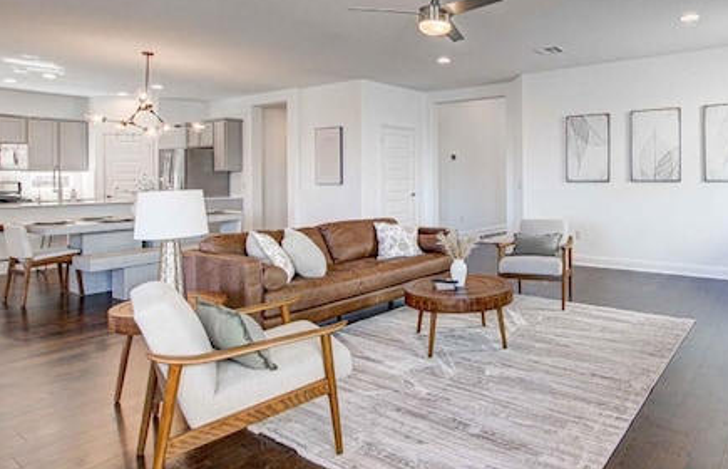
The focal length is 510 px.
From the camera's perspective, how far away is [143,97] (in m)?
6.91

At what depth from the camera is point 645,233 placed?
6367 mm

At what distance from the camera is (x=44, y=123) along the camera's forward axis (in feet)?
31.3

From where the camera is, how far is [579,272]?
6.41 meters

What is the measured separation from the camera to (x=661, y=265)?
245 inches

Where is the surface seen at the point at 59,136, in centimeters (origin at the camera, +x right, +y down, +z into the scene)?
(-524, -172, 970)

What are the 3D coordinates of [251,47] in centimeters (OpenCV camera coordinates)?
(-127, -217, 613)

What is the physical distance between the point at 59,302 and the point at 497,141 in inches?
316

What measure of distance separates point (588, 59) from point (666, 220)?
2312 mm

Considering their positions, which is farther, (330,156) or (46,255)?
(330,156)

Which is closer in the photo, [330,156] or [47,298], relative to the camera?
[47,298]

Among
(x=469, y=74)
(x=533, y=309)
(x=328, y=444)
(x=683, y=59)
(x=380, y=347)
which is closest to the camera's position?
(x=328, y=444)

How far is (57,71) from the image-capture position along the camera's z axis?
25.2 ft

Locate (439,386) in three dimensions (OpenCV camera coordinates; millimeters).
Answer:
(460, 903, 3045)

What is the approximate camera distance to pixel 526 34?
207 inches

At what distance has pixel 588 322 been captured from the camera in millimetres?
4136

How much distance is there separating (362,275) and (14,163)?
25.3ft

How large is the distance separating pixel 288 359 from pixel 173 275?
1.18m

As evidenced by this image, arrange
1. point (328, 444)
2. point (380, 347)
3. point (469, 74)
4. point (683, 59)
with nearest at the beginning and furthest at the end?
1. point (328, 444)
2. point (380, 347)
3. point (683, 59)
4. point (469, 74)

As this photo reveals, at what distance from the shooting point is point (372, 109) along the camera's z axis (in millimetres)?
8192

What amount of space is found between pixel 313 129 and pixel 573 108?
4.20m

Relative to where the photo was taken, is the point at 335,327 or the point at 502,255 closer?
the point at 335,327

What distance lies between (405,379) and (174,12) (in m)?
3.92
